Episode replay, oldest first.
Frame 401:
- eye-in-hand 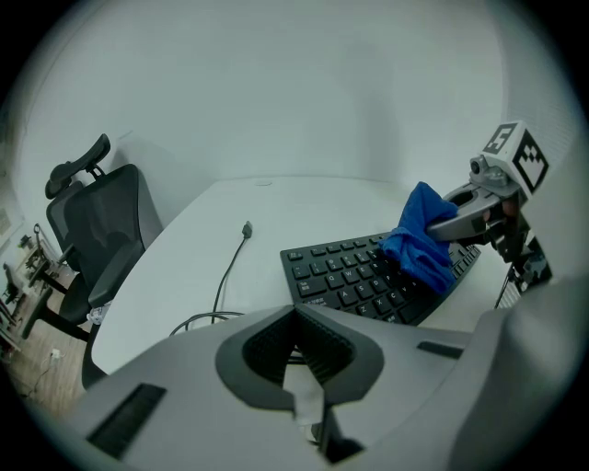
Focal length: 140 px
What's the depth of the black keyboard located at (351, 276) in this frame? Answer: 0.13 m
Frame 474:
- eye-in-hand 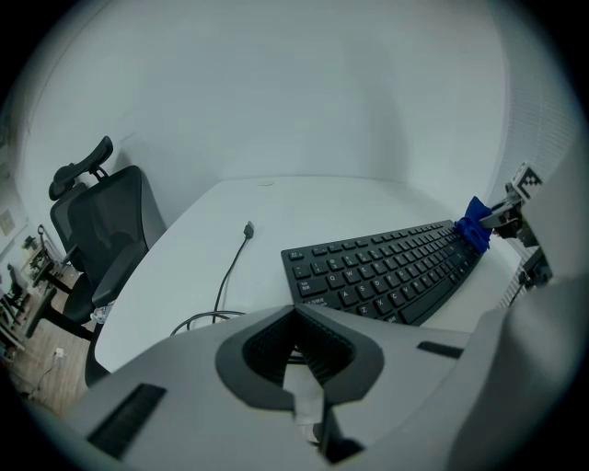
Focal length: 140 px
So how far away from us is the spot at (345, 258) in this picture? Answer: 0.15 m
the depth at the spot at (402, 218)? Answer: 0.27 m
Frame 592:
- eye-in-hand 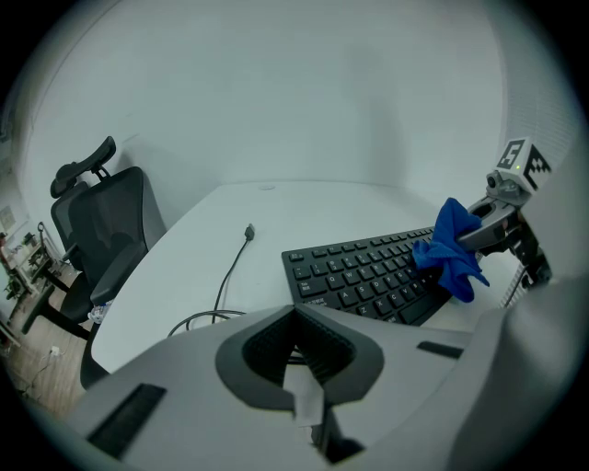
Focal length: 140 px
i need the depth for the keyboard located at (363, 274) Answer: 0.13 m
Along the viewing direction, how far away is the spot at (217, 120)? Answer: 0.38 m
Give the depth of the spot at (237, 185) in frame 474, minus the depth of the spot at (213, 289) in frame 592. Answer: 0.31 m
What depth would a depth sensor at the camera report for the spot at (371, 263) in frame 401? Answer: 0.15 m
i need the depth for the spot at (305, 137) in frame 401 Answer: 0.44 m
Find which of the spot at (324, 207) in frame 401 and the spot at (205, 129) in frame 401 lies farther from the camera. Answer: the spot at (205, 129) in frame 401
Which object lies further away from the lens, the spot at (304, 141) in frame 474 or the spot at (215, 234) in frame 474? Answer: the spot at (304, 141) in frame 474
